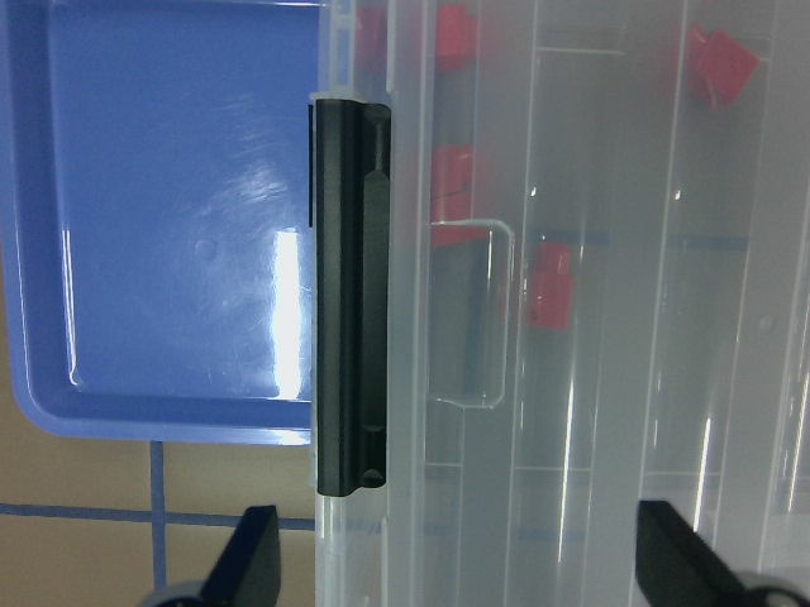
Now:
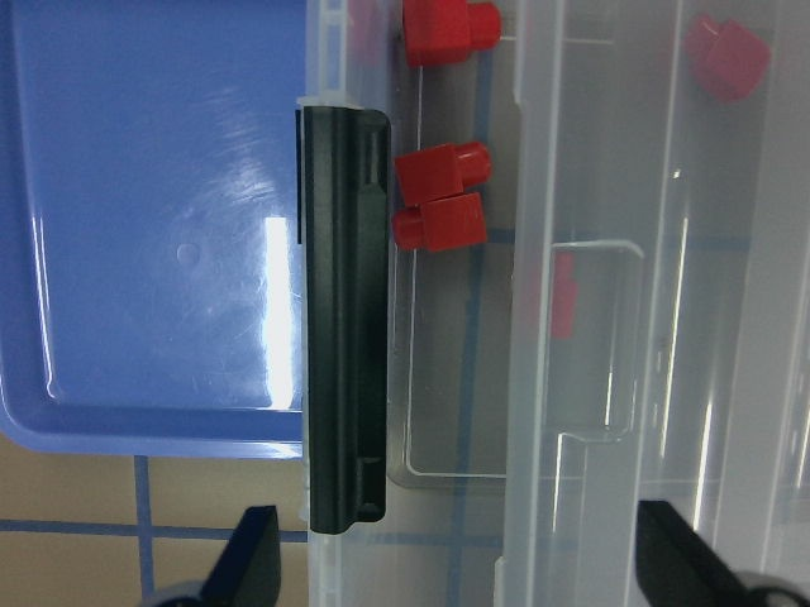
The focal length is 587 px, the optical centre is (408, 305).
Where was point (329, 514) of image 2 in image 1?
[335, 478]
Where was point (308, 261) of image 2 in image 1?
[318, 244]
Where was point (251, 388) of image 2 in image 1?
[262, 379]
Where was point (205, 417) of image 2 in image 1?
[218, 406]
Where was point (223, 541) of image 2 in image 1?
[231, 530]
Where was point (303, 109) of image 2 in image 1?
[315, 103]
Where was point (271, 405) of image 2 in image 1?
[281, 395]
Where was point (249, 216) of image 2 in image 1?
[264, 214]
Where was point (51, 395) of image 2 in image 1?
[73, 383]
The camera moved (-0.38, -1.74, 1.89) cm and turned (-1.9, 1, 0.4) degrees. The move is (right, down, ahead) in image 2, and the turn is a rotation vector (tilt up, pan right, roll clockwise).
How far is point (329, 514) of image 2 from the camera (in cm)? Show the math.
Match in image 1: (335, 478)
Lens distortion: small
Corrected for the turn = (335, 478) rotated by (1.9, -1, -0.4) degrees = (326, 458)
Shift in y = 458 − 514 = -56 px
Pixels from centre = 458 − 305 = 153 px
Depth = (focal length × move down − pixels from centre × move ahead) ÷ shift = (587 × (-1.74) − 153 × 1.89) ÷ (-56) = (-1021.38 − 289.17) ÷ (-56) = -1310.55 ÷ (-56) = 23.4 cm
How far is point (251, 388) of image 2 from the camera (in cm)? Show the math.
Match in image 1: (262, 379)
Lens distortion: small
Corrected for the turn = (262, 379) rotated by (1.9, -1, -0.4) degrees = (252, 361)
Shift in y = 361 − 388 = -27 px
Pixels from centre = 361 − 305 = 56 px
Depth = (focal length × move down − pixels from centre × move ahead) ÷ shift = (587 × (-1.74) − 56 × 1.89) ÷ (-27) = (-1021.38 − 105.84) ÷ (-27) = -1127.22 ÷ (-27) = 41.7 cm
